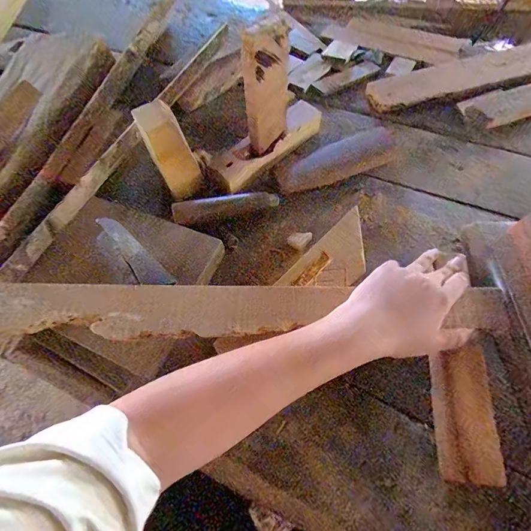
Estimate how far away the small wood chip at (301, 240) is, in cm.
43.9
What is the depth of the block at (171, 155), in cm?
43.6
